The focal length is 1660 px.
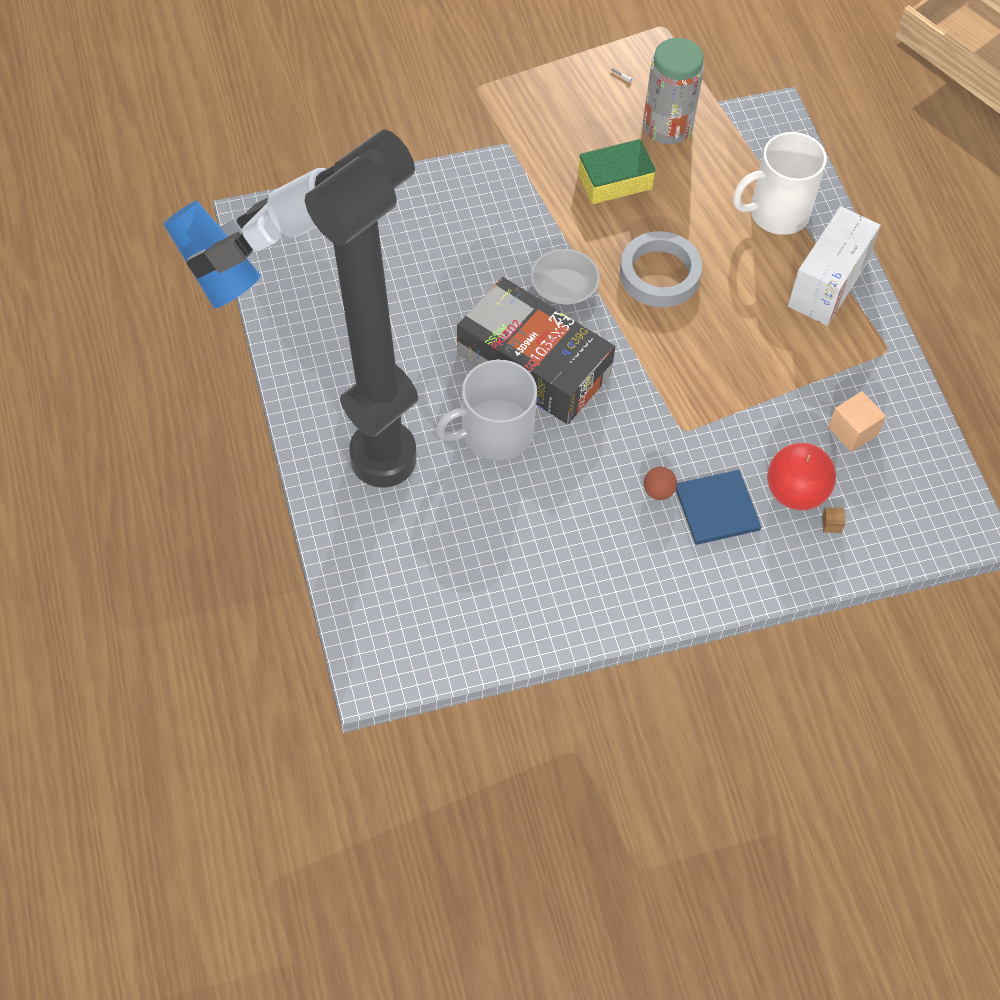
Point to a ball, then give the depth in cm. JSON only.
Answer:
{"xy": [660, 483], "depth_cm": 195.4}

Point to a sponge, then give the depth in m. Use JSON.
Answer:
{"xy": [616, 171], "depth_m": 2.180}

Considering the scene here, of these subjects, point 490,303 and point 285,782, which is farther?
point 285,782

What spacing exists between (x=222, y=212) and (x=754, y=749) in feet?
3.797

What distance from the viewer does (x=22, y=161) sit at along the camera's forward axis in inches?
123.56

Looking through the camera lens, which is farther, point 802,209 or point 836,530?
point 802,209

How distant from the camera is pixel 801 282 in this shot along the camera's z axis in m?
2.078

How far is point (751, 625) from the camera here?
191.7 cm

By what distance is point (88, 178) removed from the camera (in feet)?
10.243

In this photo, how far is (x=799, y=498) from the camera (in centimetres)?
193.3

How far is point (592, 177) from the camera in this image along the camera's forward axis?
217.4cm

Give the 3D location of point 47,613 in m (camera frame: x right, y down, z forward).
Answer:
(-0.730, 0.183, 2.679)

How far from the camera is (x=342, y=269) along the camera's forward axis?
65.61 inches

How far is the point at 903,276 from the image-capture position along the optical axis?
305.6cm

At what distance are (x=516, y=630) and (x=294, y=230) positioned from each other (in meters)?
0.520

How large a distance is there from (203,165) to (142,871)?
136.2cm

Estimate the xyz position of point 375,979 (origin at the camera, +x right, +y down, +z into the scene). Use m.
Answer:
(-0.180, 0.695, 2.407)

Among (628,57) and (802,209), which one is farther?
(628,57)

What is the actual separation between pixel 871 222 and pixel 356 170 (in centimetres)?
79.6
